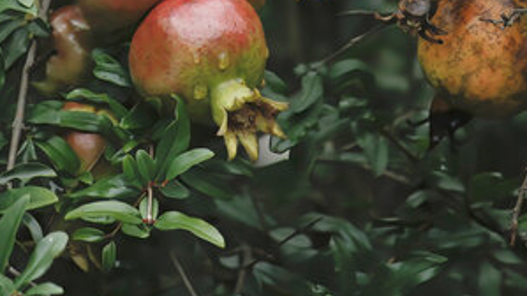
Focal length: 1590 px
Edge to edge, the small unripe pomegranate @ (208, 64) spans 5.6 cm.
